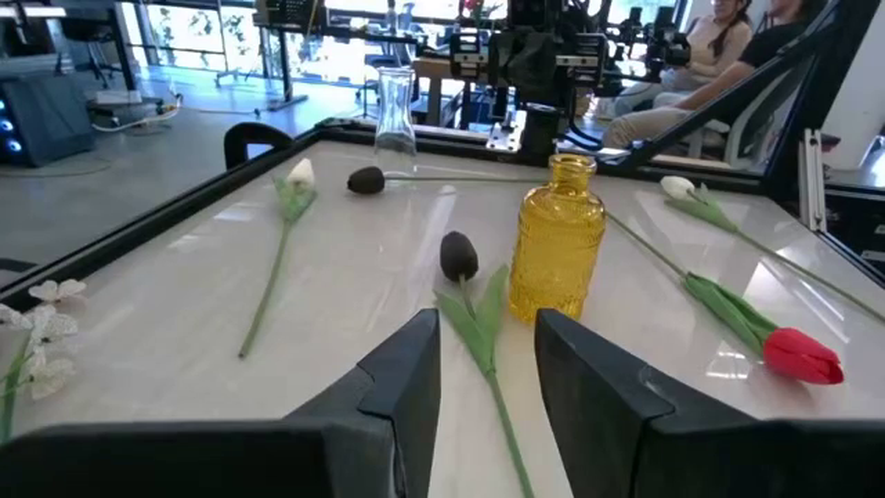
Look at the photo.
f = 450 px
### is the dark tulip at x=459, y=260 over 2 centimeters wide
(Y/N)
Y.

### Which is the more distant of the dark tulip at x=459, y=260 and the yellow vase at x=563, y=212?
The dark tulip.

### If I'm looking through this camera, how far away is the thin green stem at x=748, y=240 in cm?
53.5 centimeters.

